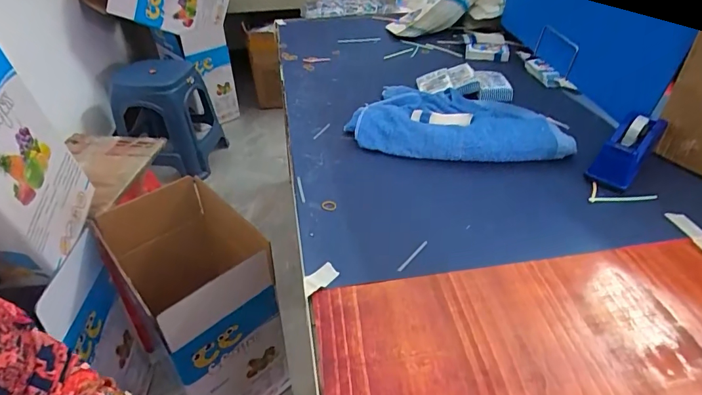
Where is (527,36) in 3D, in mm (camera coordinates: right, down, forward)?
(392, -358, 941)

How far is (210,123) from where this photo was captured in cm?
198.4

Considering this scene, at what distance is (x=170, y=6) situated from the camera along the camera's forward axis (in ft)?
6.458

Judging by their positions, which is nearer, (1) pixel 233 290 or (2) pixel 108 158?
(1) pixel 233 290

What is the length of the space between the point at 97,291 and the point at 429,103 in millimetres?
801

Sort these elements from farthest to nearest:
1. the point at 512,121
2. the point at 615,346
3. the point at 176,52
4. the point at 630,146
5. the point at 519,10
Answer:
1. the point at 176,52
2. the point at 519,10
3. the point at 512,121
4. the point at 630,146
5. the point at 615,346

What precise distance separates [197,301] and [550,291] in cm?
51.5

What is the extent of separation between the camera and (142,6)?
194.8 cm

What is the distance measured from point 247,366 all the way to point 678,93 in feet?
2.887

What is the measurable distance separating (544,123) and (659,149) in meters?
0.177

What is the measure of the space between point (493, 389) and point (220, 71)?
2.038 m

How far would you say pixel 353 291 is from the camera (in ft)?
1.630

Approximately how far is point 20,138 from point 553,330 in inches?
31.62

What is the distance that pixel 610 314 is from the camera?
0.463 meters

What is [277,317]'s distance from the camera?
881 millimetres

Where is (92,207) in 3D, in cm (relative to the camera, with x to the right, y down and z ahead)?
(-52.3, 2.1, 85.5)

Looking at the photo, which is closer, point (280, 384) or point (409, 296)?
point (409, 296)

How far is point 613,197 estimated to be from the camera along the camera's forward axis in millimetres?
615

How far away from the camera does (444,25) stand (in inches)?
42.84

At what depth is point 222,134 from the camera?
199.4 cm

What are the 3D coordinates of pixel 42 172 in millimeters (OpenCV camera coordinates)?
(-519, -43, 713)

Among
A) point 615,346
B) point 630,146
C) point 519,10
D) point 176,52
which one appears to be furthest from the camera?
point 176,52

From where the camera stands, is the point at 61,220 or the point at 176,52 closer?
the point at 61,220
